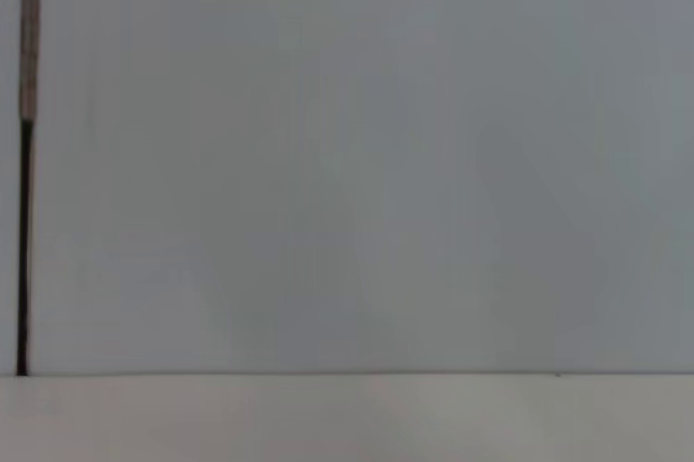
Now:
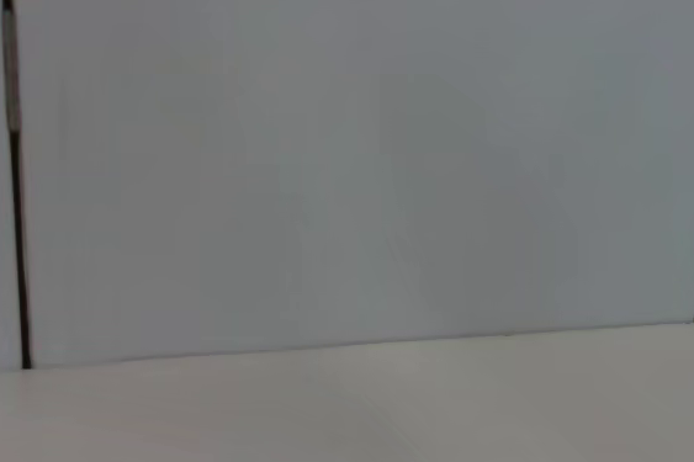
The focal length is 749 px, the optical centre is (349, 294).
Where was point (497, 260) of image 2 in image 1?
[560, 301]
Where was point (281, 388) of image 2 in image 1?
[301, 431]
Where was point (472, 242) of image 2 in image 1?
[537, 280]
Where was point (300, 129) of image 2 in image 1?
[366, 146]
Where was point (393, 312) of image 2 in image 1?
[435, 345]
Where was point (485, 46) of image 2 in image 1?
[603, 69]
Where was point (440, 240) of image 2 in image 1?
[502, 276]
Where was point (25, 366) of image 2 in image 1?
[19, 372]
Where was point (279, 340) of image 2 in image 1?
[303, 364]
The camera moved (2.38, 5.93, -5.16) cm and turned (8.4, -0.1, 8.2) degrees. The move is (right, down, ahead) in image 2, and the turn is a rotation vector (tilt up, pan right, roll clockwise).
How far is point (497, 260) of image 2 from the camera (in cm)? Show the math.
Same point in image 1: (560, 301)
Lens distortion: small
Corrected for the turn = (560, 301) rotated by (-8.4, 0.1, -8.2) degrees = (570, 381)
Disparity in y = 381 − 260 = 121 px
Pixels from centre = 381 − 294 = 87 px
Depth = (focal length × move down − pixels from centre × move ahead) / disparity = (749 × 5.93 − 87 × (-5.16)) / 121 = (4441.57 − (-448.92)) / 121 = 4890.49 / 121 = 40.4 cm
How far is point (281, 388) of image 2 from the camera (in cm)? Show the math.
Same point in image 1: (301, 431)
Lens distortion: small
Corrected for the turn = (301, 431) rotated by (-8.4, 0.1, -8.2) degrees = (329, 554)
Disparity in y = 554 − 388 = 166 px
Pixels from centre = 554 − 294 = 260 px
Depth = (focal length × move down − pixels from centre × move ahead) / disparity = (749 × 5.93 − 260 × (-5.16)) / 166 = (4441.57 − (-1341.6)) / 166 = 5783.17 / 166 = 34.8 cm
